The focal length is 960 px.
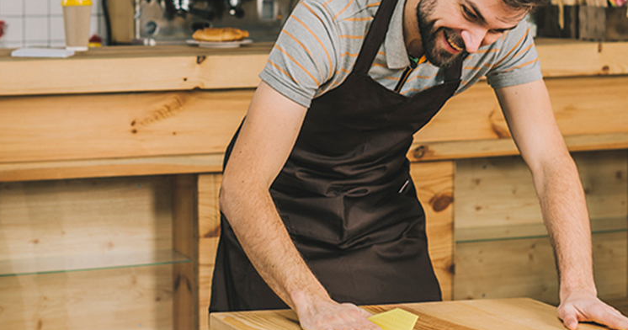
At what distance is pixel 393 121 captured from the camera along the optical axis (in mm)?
1844

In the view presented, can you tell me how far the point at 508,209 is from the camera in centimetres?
313

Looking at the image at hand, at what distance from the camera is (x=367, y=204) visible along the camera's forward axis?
6.35ft

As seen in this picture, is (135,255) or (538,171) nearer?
(538,171)

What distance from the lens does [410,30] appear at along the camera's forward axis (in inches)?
66.3

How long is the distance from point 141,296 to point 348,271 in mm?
1052

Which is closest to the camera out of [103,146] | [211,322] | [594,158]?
[211,322]

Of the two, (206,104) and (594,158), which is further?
(594,158)

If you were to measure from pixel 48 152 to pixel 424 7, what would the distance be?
1238 mm

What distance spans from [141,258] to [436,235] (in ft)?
2.77

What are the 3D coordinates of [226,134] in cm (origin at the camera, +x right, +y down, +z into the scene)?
(-23, -8, 256)

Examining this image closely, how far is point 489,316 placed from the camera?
5.05 ft

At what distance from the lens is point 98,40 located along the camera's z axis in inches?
168

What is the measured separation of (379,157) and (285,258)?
0.47 m

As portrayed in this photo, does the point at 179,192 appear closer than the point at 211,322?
No

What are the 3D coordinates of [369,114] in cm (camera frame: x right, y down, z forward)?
(10, -9, 180)

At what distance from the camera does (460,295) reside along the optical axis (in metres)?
3.07

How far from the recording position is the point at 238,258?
1.93m

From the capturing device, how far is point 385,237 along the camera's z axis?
6.40ft

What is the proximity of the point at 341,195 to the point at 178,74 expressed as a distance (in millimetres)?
779

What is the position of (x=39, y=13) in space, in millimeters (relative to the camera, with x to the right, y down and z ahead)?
(-1347, -747, 4670)

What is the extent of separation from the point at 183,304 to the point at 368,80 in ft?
4.01

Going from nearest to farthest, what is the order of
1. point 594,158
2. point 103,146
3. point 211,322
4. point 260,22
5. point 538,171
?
1. point 211,322
2. point 538,171
3. point 103,146
4. point 594,158
5. point 260,22
